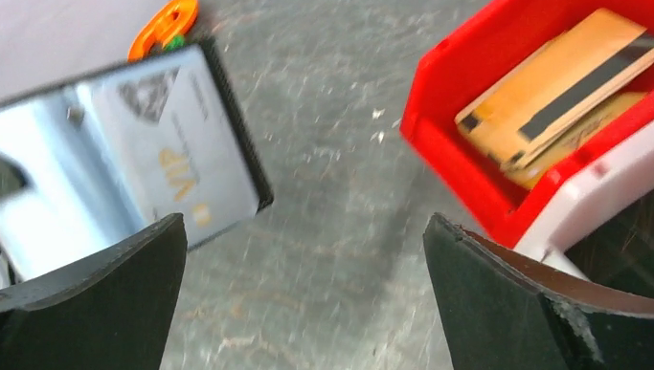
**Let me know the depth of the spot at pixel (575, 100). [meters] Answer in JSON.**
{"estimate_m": 0.270}

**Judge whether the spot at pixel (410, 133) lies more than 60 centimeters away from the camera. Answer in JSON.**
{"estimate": false}

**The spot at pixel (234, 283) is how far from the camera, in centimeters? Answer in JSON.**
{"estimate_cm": 37.6}

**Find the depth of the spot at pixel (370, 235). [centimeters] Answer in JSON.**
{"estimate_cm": 32.9}

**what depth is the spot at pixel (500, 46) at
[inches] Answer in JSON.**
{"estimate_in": 11.1}

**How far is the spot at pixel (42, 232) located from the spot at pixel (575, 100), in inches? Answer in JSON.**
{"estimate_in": 12.4}

